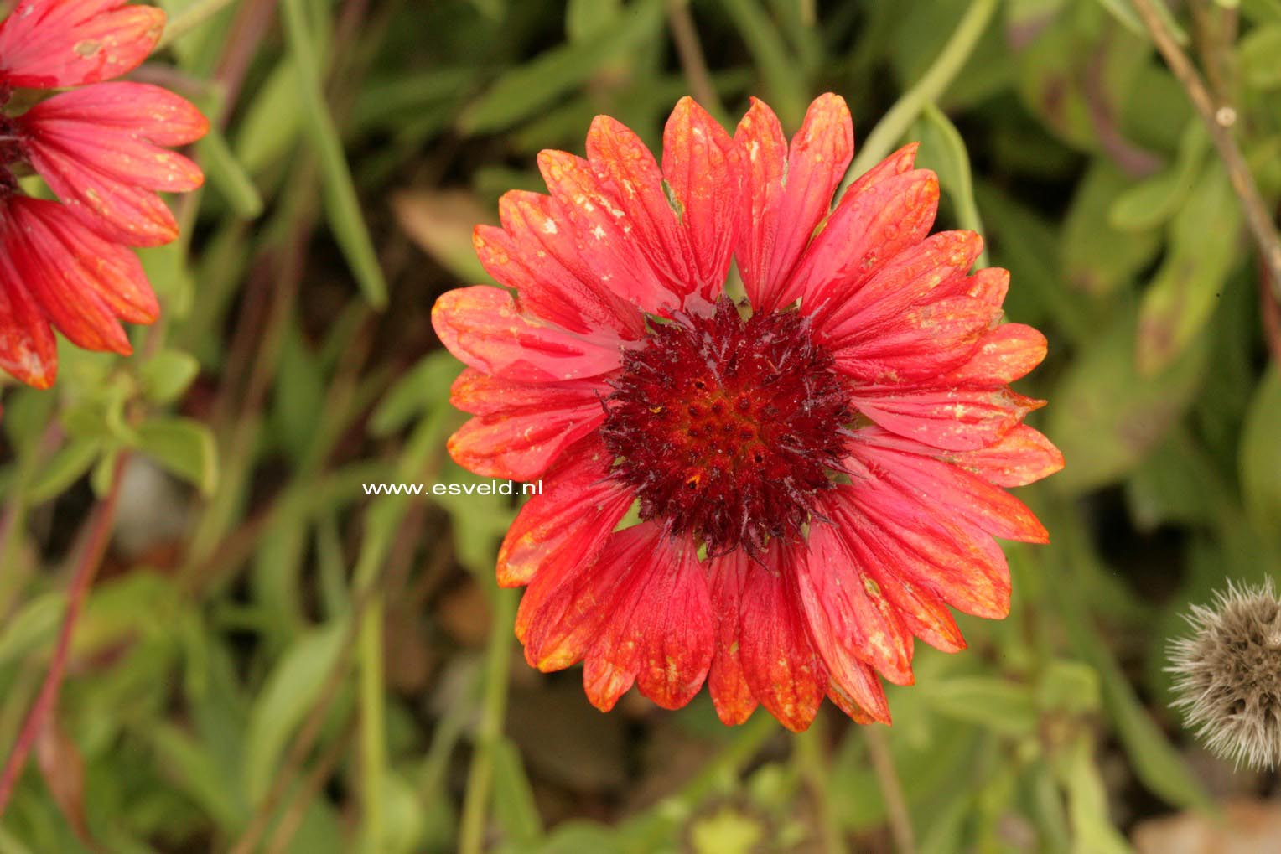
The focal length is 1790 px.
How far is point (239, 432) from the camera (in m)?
0.32
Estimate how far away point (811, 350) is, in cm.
20.5
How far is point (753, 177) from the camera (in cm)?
19.6
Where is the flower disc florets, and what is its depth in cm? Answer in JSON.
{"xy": [728, 427], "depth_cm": 20.8}
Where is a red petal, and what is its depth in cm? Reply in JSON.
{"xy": [790, 189], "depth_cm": 19.7}
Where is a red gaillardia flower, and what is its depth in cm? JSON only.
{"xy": [746, 417], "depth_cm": 20.9}
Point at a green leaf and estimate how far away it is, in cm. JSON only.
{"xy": [1189, 273], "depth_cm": 25.4}
